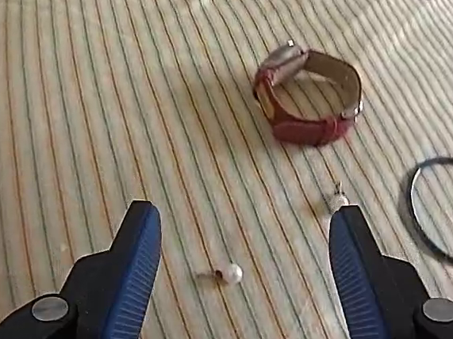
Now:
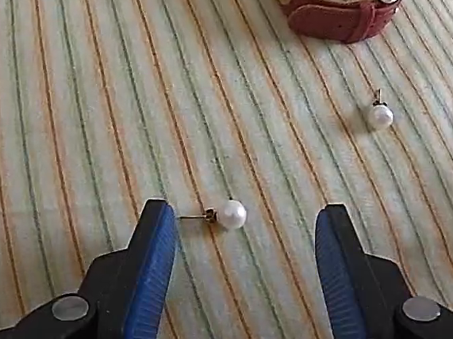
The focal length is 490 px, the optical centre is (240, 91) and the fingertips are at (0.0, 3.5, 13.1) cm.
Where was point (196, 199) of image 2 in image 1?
[207, 264]
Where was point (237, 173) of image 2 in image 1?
[235, 246]
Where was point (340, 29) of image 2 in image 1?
[312, 137]
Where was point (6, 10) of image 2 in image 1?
[63, 122]
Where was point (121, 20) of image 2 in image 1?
[150, 133]
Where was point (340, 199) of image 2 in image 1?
[308, 265]
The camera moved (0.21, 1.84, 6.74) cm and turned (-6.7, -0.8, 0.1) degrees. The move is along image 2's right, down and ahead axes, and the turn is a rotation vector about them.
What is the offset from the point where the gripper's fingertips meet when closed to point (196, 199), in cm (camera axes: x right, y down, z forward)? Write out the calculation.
Same point in image 1: (207, 264)
Lens distortion: small
Corrected for the turn = (207, 264) rotated by (6.7, 0.8, -0.1) degrees = (215, 202)
Shift in x = 215 - 196 = 19 px
Pixels from centre = 215 - 240 = -25 px
Depth = (focal length * move right - pixels from centre * move ahead) / shift = (490 * 0.21 - (-25) * 6.74) / 19 = (102.9 - (-168.5)) / 19 = 271.4 / 19 = 14.3 cm
Right of the camera = (x - centre x) * depth / focal length = (196 - 240) * 14.3 / 490 = -1.3 cm
Down from the camera = (y - centre y) * depth / focal length = (199 - 91) * 14.3 / 490 = 3.2 cm
Offset = (right, down, depth) - fingertips = (-1.3, 3.2, 14.3) - (0.0, 3.5, 13.1) = (-1.3, -0.3, 1.2) cm
Between the fingers? maybe
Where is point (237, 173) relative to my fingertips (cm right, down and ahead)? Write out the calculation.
Same point in image 1: (235, 246)
Lens distortion: too large to triangulate
Depth by eye ~ 14.9 cm
Right of the camera = (x - centre x) * depth / focal length = (237 - 240) * 14.9 / 490 = -0.1 cm
Down from the camera = (y - centre y) * depth / focal length = (173 - 91) * 14.9 / 490 = 2.5 cm
Offset = (right, down, depth) - fingertips = (-0.1, 2.5, 14.9) - (0.0, 3.5, 13.1) = (-0.1, -1.0, 1.8) cm
Between the fingers? no
